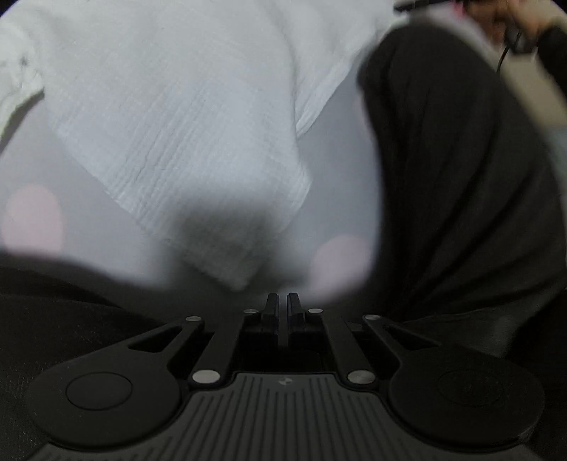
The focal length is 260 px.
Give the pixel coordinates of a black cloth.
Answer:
[442, 177]

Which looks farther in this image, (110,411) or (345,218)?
(345,218)

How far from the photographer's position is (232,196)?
0.188m

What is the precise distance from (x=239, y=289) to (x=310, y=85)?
0.619 feet

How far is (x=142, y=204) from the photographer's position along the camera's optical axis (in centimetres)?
16.7

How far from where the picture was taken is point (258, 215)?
0.648ft

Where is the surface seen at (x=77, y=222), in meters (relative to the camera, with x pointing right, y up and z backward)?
(-0.152, 0.011, -0.150)

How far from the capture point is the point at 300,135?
0.708 ft

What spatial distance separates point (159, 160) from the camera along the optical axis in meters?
0.168

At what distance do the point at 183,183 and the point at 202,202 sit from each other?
2.0cm

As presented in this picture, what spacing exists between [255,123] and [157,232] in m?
0.109

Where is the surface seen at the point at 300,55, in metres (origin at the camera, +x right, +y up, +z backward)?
(0.015, 0.172, -0.208)

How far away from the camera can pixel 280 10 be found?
0.651 ft

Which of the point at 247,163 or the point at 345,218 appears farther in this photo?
the point at 345,218

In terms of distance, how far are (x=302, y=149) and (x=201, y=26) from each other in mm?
151

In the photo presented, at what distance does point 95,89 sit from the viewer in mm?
144

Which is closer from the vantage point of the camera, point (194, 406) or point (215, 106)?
point (194, 406)

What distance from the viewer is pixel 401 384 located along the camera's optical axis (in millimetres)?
53
